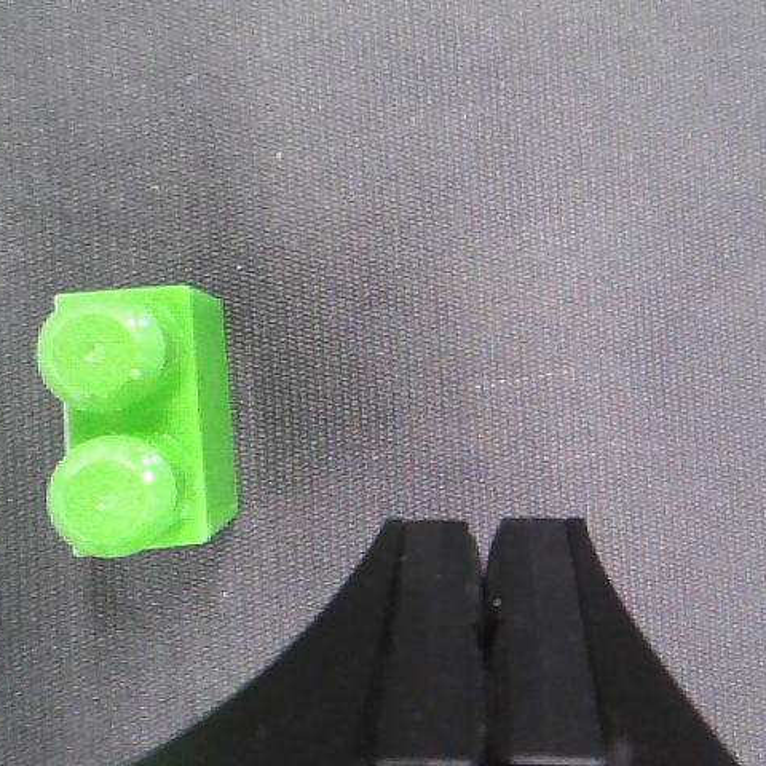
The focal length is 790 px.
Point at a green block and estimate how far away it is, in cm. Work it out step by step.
Pixel: (131, 359)
Endpoints: (128, 290), (146, 548)
Apparent size = sqrt((146 - 128)^2 + (548 - 290)^2) = 259 px
True size ≈ 5.8 cm
Distance = focal length * true size / apparent size = 790 * 5.8 / 259 = 17.7 cm
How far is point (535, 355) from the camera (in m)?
0.229
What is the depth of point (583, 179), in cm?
22.9
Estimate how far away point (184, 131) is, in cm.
22.3
